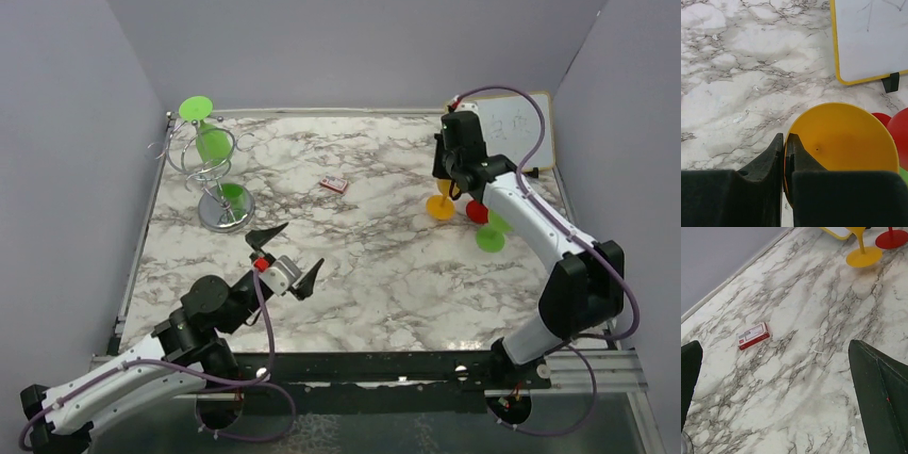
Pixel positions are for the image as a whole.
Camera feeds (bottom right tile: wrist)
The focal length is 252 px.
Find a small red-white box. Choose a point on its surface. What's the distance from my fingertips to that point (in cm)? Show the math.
Where the fingertips would meet: at (775, 346), depth ≈ 14.9 cm
Small red-white box: at (754, 335), depth ≈ 52.3 cm
Ahead = object depth - fingertip depth = 52.3 - 14.9 = 37.4 cm
Right of the fingertips ≈ -6.2 cm
Down from the fingertips ≈ 2.6 cm
Total distance = √(ahead² + right² + down²) = √(37.4² + (-6.2)² + 2.6²) = 38.0 cm
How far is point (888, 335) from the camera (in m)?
0.42
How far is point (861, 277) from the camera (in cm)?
54.1
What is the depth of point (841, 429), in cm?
34.8
